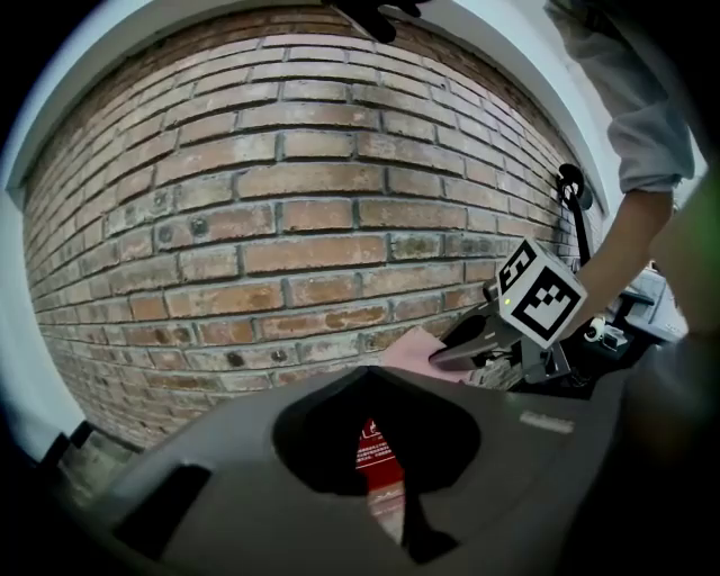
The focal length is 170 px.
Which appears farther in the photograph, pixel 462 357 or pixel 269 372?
pixel 269 372

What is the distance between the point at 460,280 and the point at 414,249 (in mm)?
145

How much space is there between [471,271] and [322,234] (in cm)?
33.6

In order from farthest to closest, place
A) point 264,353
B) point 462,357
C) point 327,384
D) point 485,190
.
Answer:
point 485,190 > point 264,353 > point 462,357 > point 327,384

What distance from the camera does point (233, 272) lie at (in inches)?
9.14

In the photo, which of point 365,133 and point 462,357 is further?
point 365,133

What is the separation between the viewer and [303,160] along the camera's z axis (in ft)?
0.723

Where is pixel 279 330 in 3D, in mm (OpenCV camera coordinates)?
(-144, 77, 273)

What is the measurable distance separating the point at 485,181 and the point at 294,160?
0.412 metres

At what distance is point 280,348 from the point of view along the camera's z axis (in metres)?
0.281

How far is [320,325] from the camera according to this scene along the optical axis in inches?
11.42

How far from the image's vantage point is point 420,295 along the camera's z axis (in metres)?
0.330

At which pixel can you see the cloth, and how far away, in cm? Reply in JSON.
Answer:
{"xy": [408, 347], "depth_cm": 22.0}

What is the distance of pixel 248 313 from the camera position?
25.2cm

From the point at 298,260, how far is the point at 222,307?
15.7cm

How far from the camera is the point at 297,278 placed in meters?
0.262

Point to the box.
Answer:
(377, 456)

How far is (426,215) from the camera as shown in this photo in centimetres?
29.4

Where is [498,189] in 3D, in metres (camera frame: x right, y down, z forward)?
(0.348, -0.247, 0.329)
